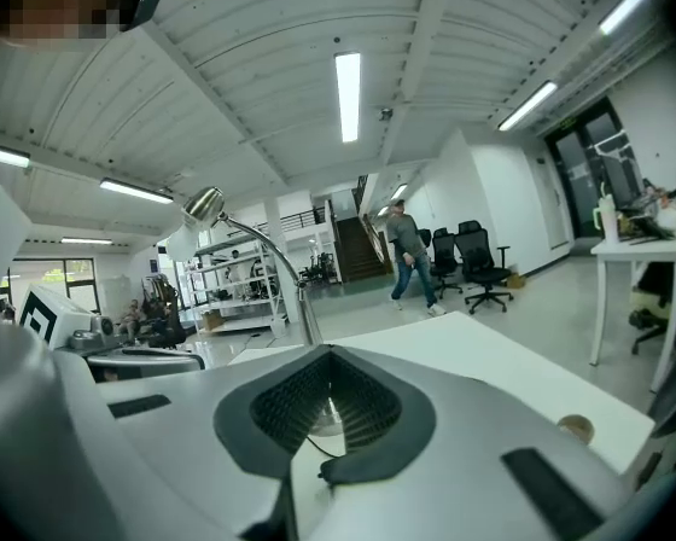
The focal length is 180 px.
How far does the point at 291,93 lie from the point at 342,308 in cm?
340.0

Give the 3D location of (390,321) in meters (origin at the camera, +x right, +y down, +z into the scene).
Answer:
(0.732, 0.719, 2.478)

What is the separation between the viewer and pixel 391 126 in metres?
2.199

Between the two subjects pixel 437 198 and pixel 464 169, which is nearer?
pixel 464 169

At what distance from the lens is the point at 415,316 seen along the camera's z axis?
7.867 ft

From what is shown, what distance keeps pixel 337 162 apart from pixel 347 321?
290.1 centimetres

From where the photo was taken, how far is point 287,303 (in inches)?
136.17

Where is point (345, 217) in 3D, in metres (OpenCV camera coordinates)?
(0.212, -1.377, 4.656)

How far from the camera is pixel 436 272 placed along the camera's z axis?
9.624ft

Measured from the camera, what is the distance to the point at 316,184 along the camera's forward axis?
329.2 cm

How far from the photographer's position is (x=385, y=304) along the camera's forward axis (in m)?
3.196

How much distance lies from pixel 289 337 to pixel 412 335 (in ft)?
8.549

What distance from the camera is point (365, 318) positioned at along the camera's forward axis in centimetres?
284.6

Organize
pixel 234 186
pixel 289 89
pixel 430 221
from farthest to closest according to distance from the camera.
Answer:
pixel 430 221 > pixel 234 186 > pixel 289 89

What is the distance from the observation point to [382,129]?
7.725 feet

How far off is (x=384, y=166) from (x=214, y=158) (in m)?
2.971

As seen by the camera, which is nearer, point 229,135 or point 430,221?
point 229,135

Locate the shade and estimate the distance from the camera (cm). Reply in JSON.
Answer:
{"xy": [203, 203], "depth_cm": 21.8}
